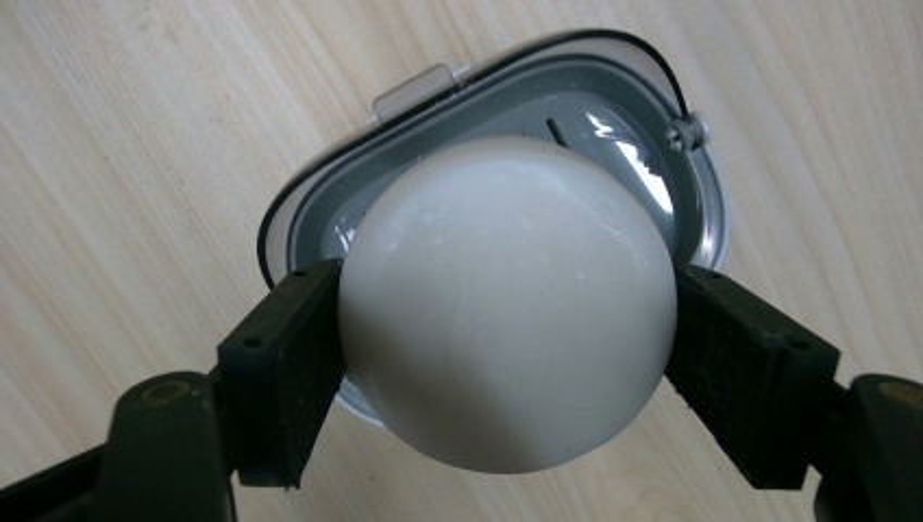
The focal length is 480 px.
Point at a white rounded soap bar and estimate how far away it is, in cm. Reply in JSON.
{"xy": [508, 290], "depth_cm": 7.4}
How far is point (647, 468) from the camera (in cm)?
20.2
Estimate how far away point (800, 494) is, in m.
0.204
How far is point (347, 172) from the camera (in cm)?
15.6
